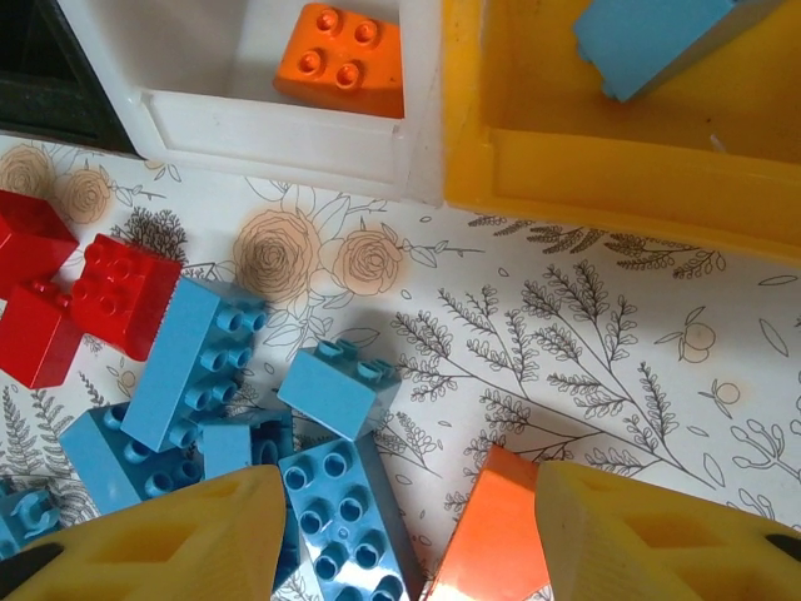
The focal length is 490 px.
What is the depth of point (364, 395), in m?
0.159
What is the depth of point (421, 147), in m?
0.142
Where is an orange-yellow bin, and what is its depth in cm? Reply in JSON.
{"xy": [693, 163], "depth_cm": 12.6}
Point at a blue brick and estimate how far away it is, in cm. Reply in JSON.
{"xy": [204, 341], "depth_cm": 17.6}
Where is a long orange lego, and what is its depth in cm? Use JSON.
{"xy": [493, 560], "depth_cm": 14.6}
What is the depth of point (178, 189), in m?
0.218
